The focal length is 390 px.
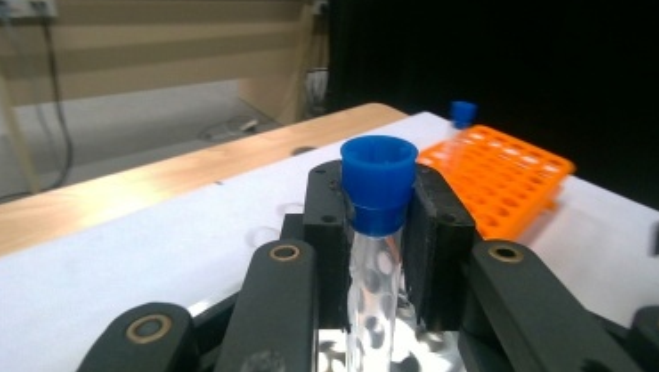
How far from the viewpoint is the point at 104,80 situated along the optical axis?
137.2 centimetres

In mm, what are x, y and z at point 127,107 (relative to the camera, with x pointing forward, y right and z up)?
(2094, -1096, 425)

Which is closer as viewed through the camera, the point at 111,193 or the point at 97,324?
the point at 97,324

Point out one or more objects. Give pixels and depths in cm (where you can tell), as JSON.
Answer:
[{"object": "blue cap", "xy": [378, 187], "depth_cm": 8.9}, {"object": "silver metal tube rack", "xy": [399, 356]}]

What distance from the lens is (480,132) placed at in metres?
0.483

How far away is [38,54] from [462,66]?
4.363ft

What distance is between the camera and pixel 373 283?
0.100 meters

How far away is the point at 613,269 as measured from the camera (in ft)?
1.201

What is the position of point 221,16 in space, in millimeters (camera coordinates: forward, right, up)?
(1543, -429, 675)

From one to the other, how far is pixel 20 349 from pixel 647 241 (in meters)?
0.559

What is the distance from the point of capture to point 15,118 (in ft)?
4.111

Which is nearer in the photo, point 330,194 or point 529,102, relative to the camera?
point 330,194

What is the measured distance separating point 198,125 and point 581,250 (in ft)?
6.263

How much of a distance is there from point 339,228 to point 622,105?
1136mm

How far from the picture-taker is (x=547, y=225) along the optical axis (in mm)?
417

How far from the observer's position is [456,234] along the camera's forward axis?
0.255ft

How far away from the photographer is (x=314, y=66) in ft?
6.236

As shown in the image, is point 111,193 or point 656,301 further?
point 111,193
